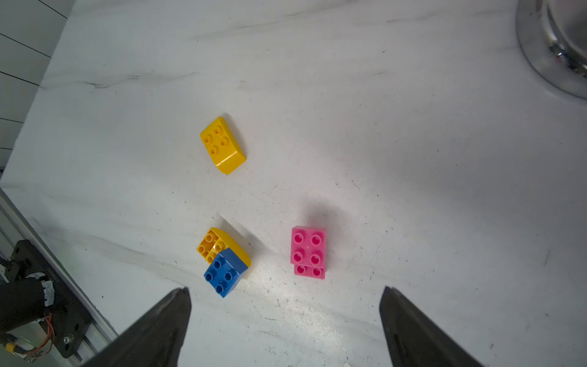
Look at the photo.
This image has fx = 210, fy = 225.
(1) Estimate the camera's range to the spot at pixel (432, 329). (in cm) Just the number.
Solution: 7.0
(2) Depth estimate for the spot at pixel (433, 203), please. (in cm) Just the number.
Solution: 19.7
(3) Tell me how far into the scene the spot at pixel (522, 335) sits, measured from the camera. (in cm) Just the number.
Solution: 17.6
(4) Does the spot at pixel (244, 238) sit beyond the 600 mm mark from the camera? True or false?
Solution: false
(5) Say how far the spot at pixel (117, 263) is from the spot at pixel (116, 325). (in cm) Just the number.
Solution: 8.2
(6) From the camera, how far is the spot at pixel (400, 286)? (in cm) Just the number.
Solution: 20.1
